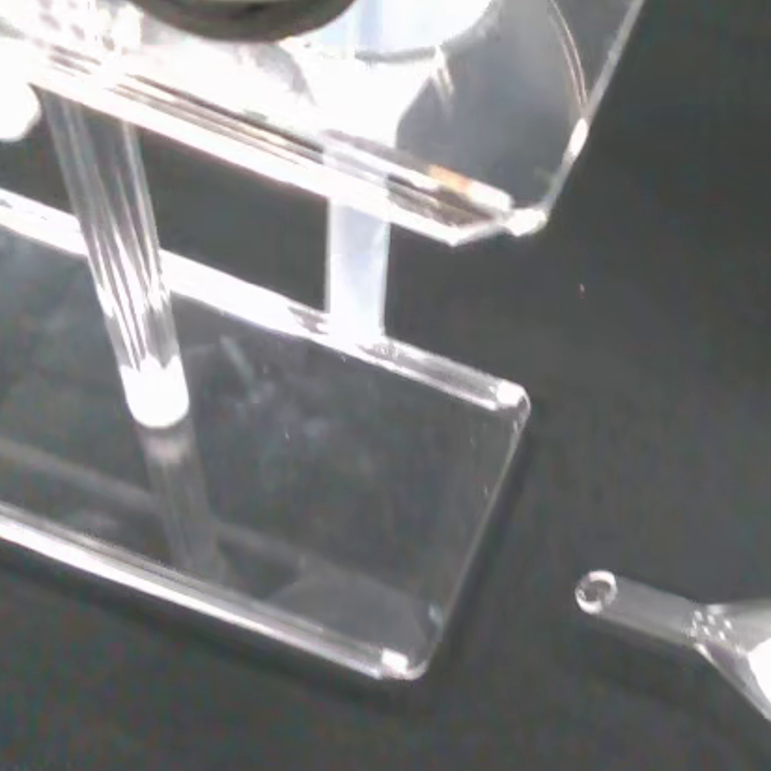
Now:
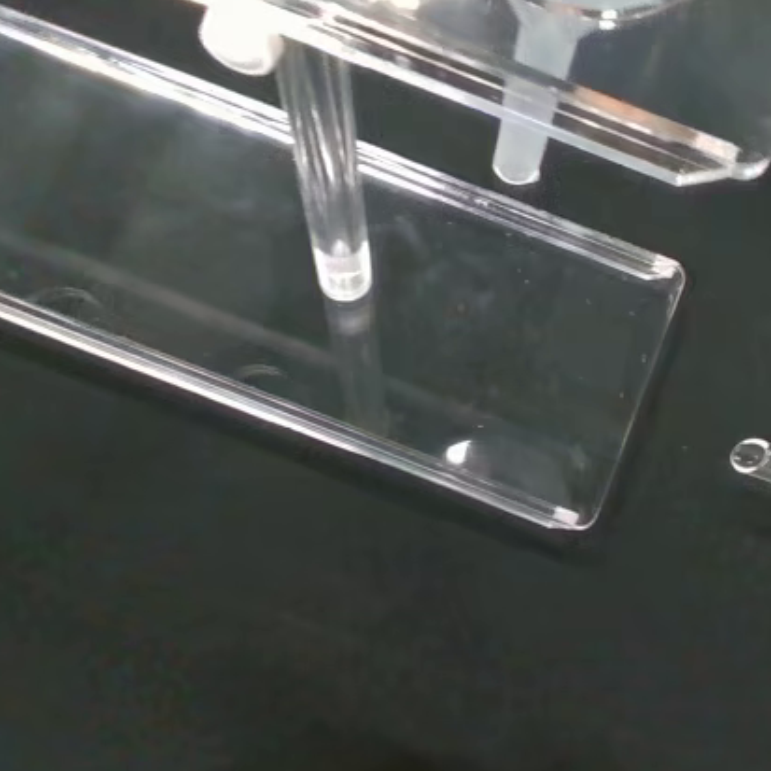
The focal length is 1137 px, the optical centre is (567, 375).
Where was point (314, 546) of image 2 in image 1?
[102, 702]
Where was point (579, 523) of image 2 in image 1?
[408, 669]
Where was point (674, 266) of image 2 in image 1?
[519, 392]
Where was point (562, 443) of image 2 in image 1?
[394, 582]
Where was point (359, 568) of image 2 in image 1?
[152, 727]
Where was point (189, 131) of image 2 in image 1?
[0, 250]
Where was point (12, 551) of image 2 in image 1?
out of view
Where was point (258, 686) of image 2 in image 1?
out of view
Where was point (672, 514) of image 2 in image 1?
[513, 659]
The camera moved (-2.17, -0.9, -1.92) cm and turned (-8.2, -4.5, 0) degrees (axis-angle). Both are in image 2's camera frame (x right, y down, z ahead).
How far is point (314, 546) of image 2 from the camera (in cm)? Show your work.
Same point in image 1: (102, 702)
Lens distortion: small
Without the rotation = (102, 702) rotated by (8.2, 4.5, 0) degrees = (215, 525)
Disparity in x = 215 - 314 = -99 px
Pixels from centre = 215 - 567 = -352 px
Depth = (focal length × move right - pixels from centre × move ahead) / disparity = (1137 × (-2.17) - (-352) × (-1.92)) / (-99) = (-2467.29 - 675.84) / (-99) = -3143.13 / (-99) = 31.7 cm
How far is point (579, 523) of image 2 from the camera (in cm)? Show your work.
Same point in image 1: (408, 669)
Lens distortion: small
Without the rotation = (408, 669) rotated by (8.2, 4.5, 0) degrees = (501, 499)
Disparity in x = 501 - 579 = -78 px
Pixels from centre = 501 - 567 = -66 px
Depth = (focal length × move right - pixels from centre × move ahead) / disparity = (1137 × (-2.17) - (-66) × (-1.92)) / (-78) = (-2467.29 - 126.72) / (-78) = -2594.01 / (-78) = 33.3 cm
